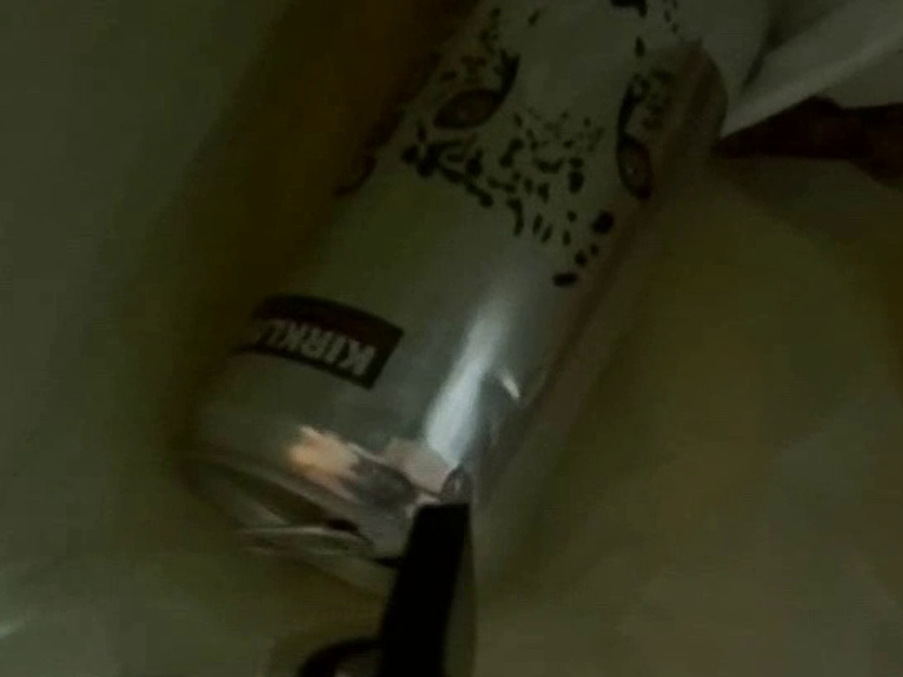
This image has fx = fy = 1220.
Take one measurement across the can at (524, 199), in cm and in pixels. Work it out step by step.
True size ≈ 4.4 cm
Opposite edges: (395, 117), (617, 258)
Apparent size = √((617 - 395)² + (258 - 117)²) = 263 px
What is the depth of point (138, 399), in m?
0.178
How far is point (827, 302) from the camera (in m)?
0.237
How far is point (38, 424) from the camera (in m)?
0.157
